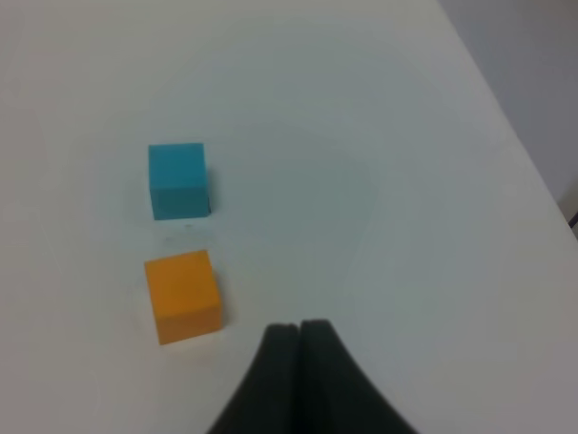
Q1. to line up with the blue cube near x=178, y=172, should the gripper go left or right?
A1. left

Q2. In the image, to move the blue cube near x=178, y=172 to the small plain orange cube near x=187, y=304, is the direction down or up?
A2. down

Q3. Horizontally, is the small plain orange cube near x=187, y=304 on the left of the gripper?
A3. yes

